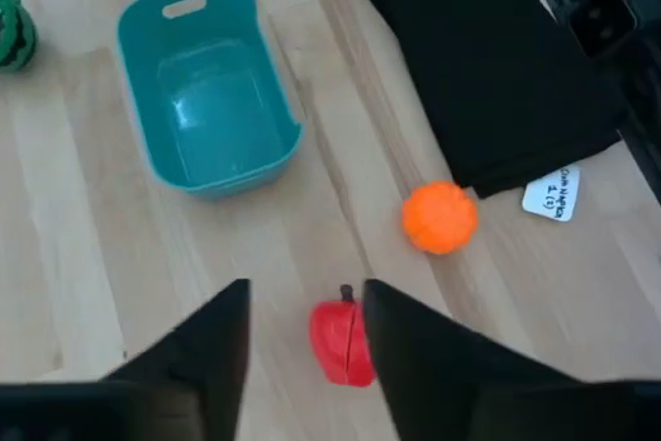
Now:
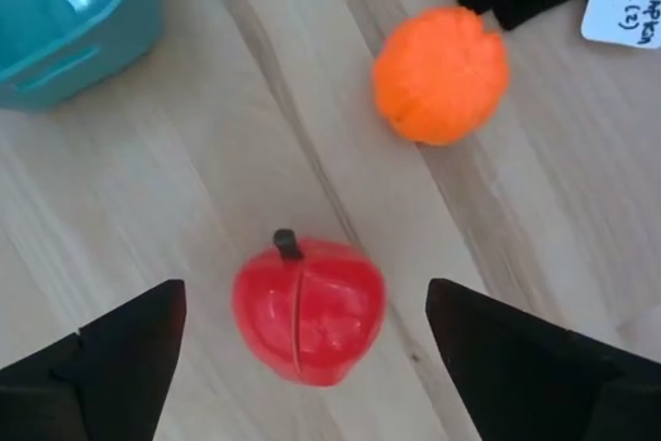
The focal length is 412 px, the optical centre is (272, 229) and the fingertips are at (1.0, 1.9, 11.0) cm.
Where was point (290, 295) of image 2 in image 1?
[347, 323]
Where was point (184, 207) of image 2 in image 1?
[280, 271]
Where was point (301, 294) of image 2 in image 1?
[354, 323]
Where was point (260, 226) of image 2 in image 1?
[324, 289]
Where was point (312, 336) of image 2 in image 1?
[356, 349]
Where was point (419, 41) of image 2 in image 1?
[428, 196]
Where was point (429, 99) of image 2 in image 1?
[432, 227]
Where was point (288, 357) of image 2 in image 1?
[340, 361]
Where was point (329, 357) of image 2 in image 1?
[364, 366]
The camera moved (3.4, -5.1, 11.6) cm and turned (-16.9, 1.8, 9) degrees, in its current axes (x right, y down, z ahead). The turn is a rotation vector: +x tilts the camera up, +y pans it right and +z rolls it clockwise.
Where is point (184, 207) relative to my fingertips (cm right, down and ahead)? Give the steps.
In image 1: (280, 271)
Lens distortion: small
With the camera's turn undone = (280, 271) rotated by (16.9, -1.8, -9) degrees = (264, 148)
Disparity in x = 264 - 184 = 80 px
Pixels from centre = 264 - 272 = -8 px
Depth = (focal length * move right - pixels from centre * move ahead) / disparity = (412 * 3.4 - (-8) * 11.6) / 80 = (1400.8 - (-92.8)) / 80 = 1493.6 / 80 = 18.7 cm
Right of the camera = (x - centre x) * depth / focal length = (184 - 272) * 18.7 / 412 = -4.0 cm
Down from the camera = (y - centre y) * depth / focal length = (207 - 229) * 18.7 / 412 = -1.0 cm
Offset = (right, down, depth) - fingertips = (-4.0, -1.0, 18.7) - (1.0, 1.9, 11.0) = (-5.0, -2.9, 7.7) cm
Would closing now pinch that exact spot? no
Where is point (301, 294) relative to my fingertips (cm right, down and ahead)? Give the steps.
In image 1: (354, 323)
Lens distortion: small
With the camera's turn undone = (354, 323) rotated by (16.9, -1.8, -9) degrees = (343, 188)
Disparity in y = 188 - 294 = -106 px
Pixels from centre = 188 - 229 = -41 px
Depth = (focal length * move down - pixels from centre * move ahead) / disparity = (412 * (-5.1) - (-41) * 11.6) / (-106) = (-2101.2 - (-475.6)) / (-106) = -1625.6 / (-106) = 15.3 cm
Right of the camera = (x - centre x) * depth / focal length = (301 - 272) * 15.3 / 412 = 1.1 cm
Down from the camera = (y - centre y) * depth / focal length = (294 - 229) * 15.3 / 412 = 2.4 cm
Offset = (right, down, depth) - fingertips = (1.1, 2.4, 15.3) - (1.0, 1.9, 11.0) = (0.1, 0.5, 4.3) cm
Would closing now pinch that exact spot? no
